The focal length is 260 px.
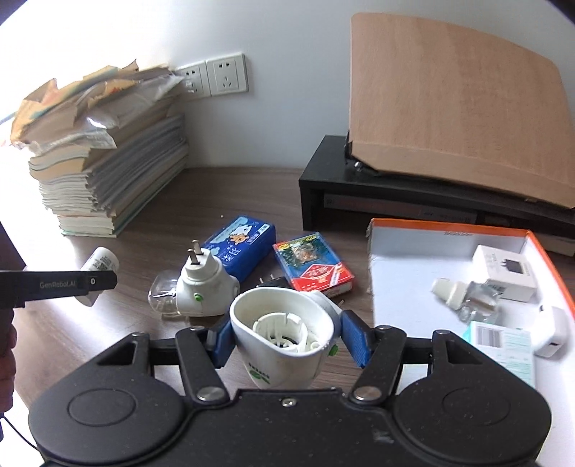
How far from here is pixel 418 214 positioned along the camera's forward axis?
0.352 metres

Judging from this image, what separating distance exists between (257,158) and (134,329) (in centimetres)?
42.5

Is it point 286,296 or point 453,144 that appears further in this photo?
point 453,144

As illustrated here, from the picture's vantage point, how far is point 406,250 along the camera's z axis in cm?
29.5

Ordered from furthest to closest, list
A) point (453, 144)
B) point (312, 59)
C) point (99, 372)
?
point (312, 59), point (453, 144), point (99, 372)

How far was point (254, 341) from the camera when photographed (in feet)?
0.335

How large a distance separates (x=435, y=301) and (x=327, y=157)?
0.238 meters

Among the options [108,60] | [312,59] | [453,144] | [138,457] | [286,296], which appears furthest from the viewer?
[108,60]

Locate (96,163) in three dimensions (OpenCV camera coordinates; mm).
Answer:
(-300, -137, 323)

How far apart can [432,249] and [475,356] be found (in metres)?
0.252

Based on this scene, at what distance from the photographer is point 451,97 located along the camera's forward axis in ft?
0.880

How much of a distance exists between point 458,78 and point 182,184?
0.545 metres

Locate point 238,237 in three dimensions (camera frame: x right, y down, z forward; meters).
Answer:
(-0.059, -0.016, 0.309)

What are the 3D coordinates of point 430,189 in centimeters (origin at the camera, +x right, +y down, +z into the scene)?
(16.4, -7.2, 27.5)

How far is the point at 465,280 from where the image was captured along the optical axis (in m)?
0.259

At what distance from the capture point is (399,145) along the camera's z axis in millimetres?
288

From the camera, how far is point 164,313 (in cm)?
26.2

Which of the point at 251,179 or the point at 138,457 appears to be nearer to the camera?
the point at 138,457

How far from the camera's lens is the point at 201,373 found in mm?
65

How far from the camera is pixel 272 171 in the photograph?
525 mm

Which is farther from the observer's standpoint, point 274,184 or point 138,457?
point 274,184

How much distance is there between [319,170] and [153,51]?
0.505m

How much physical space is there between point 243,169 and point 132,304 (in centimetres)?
37.7
